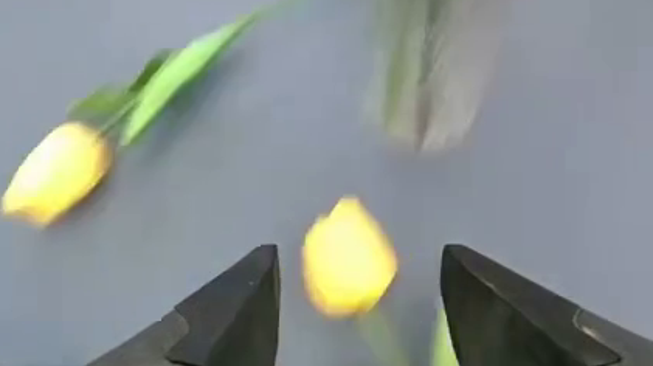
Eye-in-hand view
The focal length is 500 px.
How far across, left or right, is the yellow tulip at pixel (64, 169) from the jaws in cm? -> Left by 13.6 centimetres.
What is the forward (approach-axis) distance from the jaw tips to the yellow tulip at pixel (64, 169) in cm? -> 13.9 centimetres.
